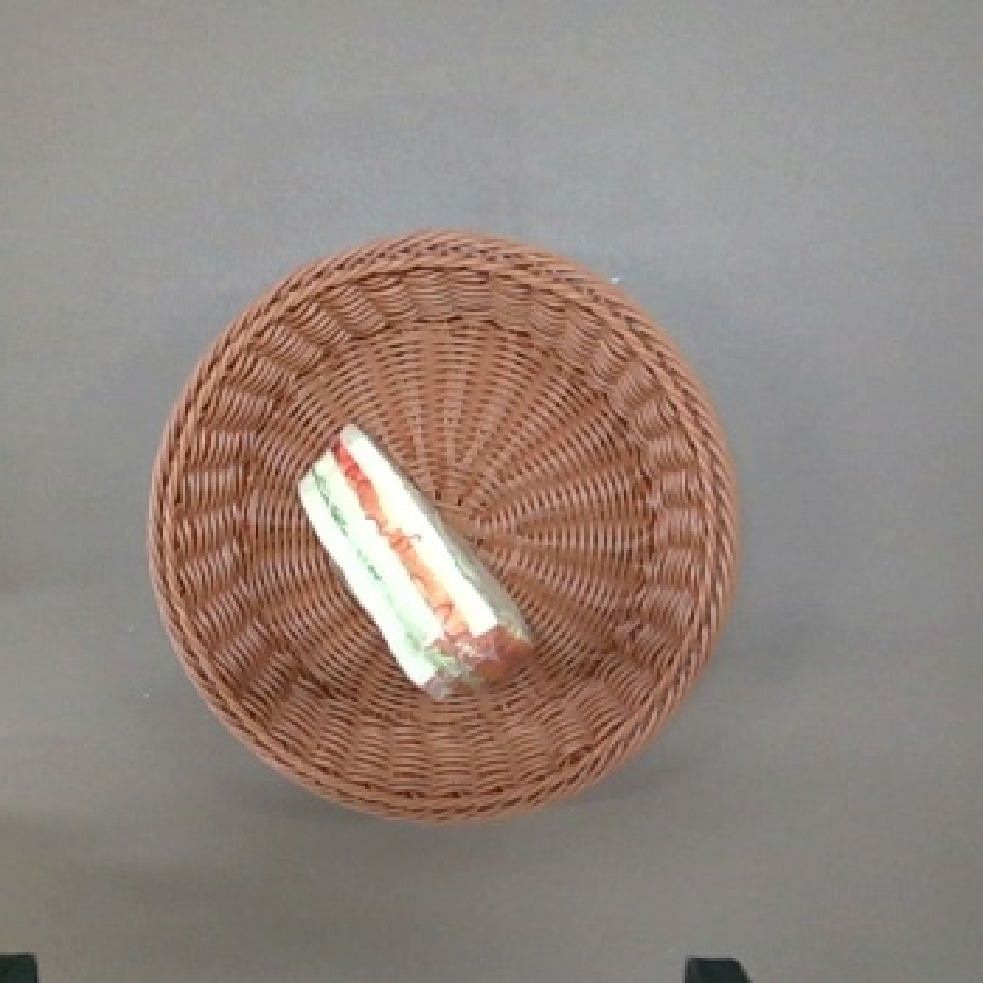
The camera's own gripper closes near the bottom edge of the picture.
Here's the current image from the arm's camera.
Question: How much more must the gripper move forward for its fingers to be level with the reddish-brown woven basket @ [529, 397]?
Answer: 425 mm forward.

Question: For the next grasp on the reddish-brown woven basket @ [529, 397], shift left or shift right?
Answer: It's right for the reddish-brown woven basket @ [529, 397].

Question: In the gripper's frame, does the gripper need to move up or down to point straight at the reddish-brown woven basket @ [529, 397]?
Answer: It's up.

